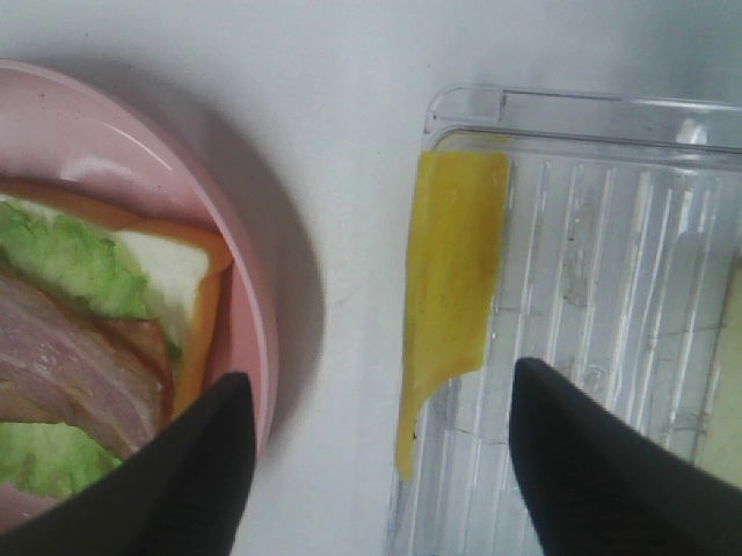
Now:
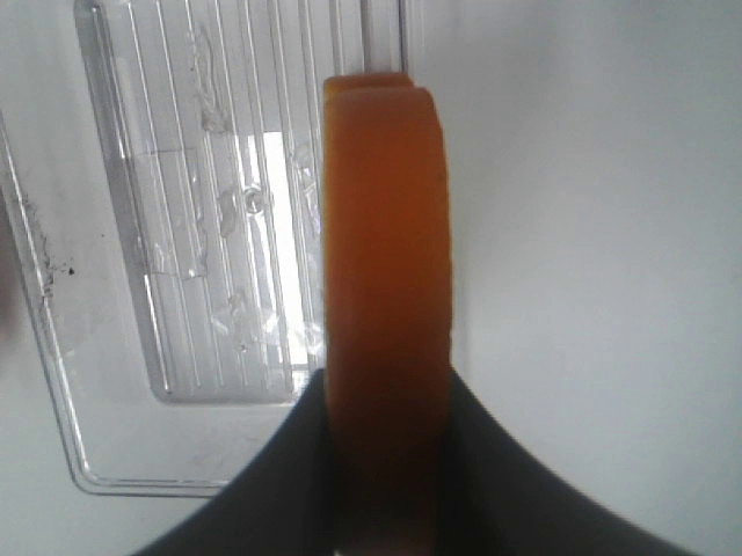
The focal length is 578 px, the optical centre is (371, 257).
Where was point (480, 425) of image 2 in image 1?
on the gripper
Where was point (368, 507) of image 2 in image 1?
moved
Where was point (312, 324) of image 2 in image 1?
hidden
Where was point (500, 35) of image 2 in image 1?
out of view
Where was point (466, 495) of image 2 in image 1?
on the gripper
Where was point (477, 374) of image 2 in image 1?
out of view
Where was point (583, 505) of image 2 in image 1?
on the gripper
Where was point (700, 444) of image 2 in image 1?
out of view
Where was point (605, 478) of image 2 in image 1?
out of view
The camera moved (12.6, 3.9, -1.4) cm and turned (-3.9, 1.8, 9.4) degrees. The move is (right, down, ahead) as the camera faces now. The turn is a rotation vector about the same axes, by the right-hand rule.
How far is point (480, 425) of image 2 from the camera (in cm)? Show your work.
Match in image 1: it moves with the camera, so can't triangulate
Depth by eye ≈ 9.1 cm
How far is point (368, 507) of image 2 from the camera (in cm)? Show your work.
Match in image 1: it moved, so can't triangulate
Depth by eye ≈ 8.7 cm
